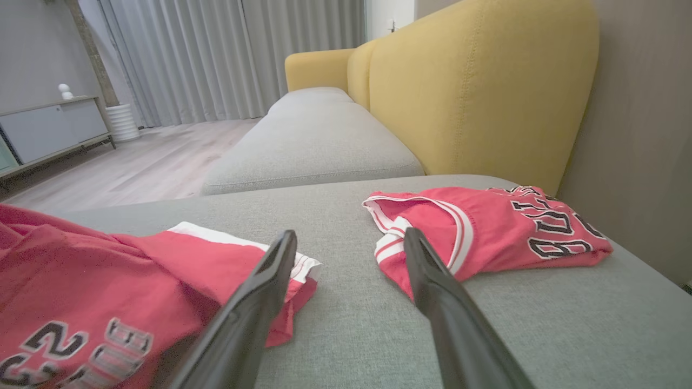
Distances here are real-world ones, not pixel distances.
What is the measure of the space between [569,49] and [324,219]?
57.8 centimetres

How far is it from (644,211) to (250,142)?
957mm

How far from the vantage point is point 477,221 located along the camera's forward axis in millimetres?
256

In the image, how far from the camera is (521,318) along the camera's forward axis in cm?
20.4

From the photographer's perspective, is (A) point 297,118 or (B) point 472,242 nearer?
(B) point 472,242

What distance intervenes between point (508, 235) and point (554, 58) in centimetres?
48.1

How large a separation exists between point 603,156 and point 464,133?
0.293 m

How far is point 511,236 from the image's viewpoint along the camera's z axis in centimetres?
24.0

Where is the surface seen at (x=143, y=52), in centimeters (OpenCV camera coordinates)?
(-245.2, -198.0, 310.6)

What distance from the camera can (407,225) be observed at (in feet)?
0.858

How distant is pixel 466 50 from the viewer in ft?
1.696

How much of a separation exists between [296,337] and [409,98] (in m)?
0.796

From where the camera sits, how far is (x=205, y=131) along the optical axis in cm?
300.4

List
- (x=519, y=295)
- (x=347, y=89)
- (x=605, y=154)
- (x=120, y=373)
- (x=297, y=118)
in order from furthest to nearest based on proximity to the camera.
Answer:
(x=347, y=89) → (x=297, y=118) → (x=605, y=154) → (x=519, y=295) → (x=120, y=373)

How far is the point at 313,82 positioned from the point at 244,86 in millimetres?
1290

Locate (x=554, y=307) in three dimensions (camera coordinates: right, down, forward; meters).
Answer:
(0.170, 0.074, 0.212)

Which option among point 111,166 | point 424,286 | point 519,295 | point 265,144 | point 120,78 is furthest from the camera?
point 120,78

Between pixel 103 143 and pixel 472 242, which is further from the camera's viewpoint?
pixel 103 143

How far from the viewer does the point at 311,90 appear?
2360mm

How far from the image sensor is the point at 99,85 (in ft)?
8.809

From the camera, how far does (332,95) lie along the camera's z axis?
75.81 inches

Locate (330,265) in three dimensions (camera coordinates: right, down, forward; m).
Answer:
(-0.015, 0.048, 0.261)
